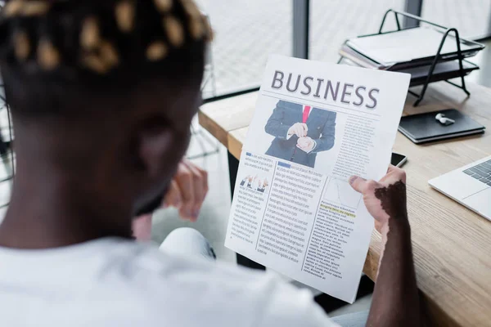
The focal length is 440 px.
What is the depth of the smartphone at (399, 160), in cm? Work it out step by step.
Edges: (391, 156), (406, 161)
Actual span across the line of sight ≈ 3.3 cm
Span in pixels = √((406 − 391)² + (161 − 156)²) = 16 px
Distance = focal length × actual span / span in pixels = 440 × 3.3 / 16 = 90.8 cm
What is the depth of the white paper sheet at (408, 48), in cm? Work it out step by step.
Edges: (351, 47), (453, 32)
Actual span across the line of sight ≈ 28.4 cm
Span in pixels = √((453 − 351)² + (47 − 32)²) = 103 px
Distance = focal length × actual span / span in pixels = 440 × 28.4 / 103 = 121.3 cm
